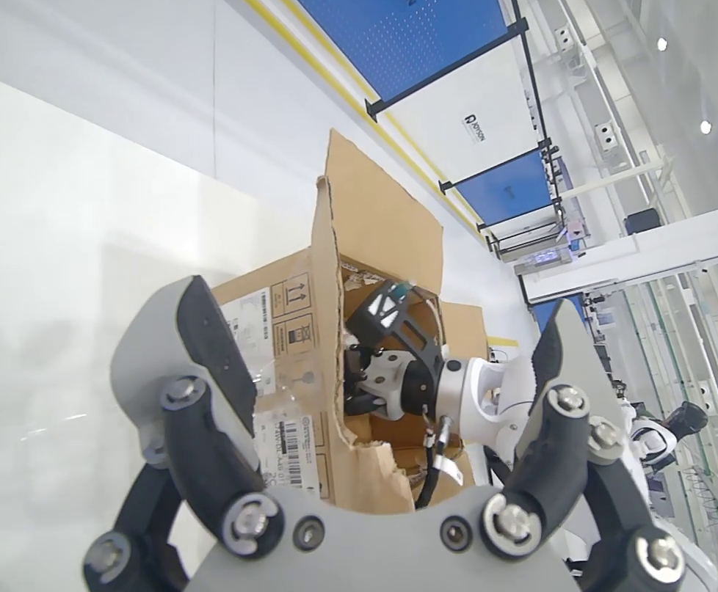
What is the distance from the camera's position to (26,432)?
0.26 metres

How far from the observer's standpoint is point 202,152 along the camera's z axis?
122.3cm

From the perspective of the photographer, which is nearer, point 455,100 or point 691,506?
point 455,100

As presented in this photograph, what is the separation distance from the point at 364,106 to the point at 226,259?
2480mm

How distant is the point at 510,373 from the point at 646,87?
6945 mm

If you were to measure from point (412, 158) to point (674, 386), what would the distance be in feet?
18.53

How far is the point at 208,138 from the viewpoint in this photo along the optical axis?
1.26 meters

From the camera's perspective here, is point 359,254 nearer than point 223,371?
No

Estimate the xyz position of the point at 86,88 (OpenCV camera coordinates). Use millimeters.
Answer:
(-743, -564, 942)

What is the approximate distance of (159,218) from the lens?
0.39m

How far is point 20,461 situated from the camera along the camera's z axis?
0.25m

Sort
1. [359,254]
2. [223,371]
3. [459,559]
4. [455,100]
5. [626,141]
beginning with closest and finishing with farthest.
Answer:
[459,559], [223,371], [359,254], [455,100], [626,141]

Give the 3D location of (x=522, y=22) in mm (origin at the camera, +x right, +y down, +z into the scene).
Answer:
(992, -1682, 1978)

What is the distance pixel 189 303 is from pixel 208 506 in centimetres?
5.3

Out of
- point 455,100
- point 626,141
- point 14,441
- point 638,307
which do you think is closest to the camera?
point 14,441

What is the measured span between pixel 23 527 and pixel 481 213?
15.447 feet

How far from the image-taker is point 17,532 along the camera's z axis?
235 mm

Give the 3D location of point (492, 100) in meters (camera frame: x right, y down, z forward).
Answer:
(1.024, -1.508, 2.568)

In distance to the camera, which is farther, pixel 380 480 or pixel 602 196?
pixel 602 196

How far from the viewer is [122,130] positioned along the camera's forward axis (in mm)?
1005

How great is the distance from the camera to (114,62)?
102.7 cm

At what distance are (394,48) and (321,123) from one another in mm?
734

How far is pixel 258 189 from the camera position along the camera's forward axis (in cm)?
141.3
